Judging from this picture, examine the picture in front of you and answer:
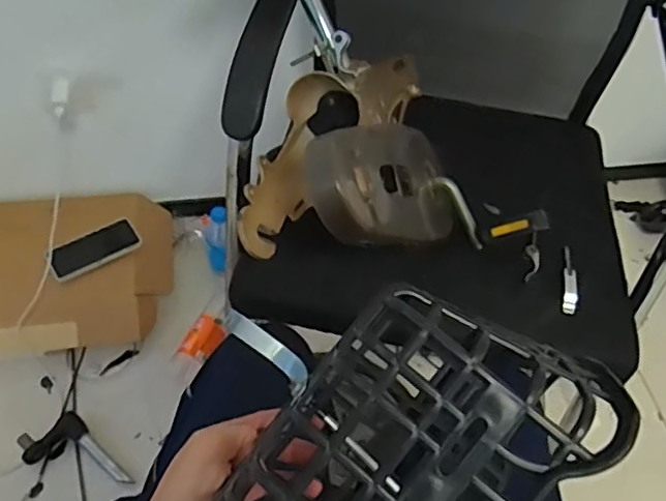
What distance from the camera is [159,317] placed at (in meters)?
1.20

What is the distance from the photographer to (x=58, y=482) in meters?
1.04

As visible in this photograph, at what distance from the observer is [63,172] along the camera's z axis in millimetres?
1195

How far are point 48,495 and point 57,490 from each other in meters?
0.01

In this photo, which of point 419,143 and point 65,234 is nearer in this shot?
point 419,143

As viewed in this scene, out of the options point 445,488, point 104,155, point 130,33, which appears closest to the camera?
point 445,488

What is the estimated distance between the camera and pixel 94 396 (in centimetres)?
114.7

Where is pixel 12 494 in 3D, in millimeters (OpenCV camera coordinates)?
(-505, 384, 1009)

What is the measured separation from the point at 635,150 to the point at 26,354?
1.36 meters

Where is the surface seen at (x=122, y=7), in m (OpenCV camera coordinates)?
(-0.339, -0.391, 1.031)

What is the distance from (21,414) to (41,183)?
419 millimetres

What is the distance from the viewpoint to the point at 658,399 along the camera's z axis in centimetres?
121.6

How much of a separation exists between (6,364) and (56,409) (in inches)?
5.05

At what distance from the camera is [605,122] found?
1.52m

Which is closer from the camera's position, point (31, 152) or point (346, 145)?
point (346, 145)

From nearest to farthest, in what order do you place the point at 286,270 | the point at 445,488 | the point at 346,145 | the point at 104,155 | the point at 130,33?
the point at 445,488
the point at 346,145
the point at 286,270
the point at 130,33
the point at 104,155

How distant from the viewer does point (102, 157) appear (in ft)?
3.93

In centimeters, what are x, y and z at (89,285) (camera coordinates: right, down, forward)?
(-43.8, 6.2, 115.1)

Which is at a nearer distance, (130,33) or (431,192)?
(431,192)

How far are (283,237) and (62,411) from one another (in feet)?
2.01

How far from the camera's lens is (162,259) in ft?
4.00

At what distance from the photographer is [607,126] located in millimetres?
1523

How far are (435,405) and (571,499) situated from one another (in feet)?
3.11
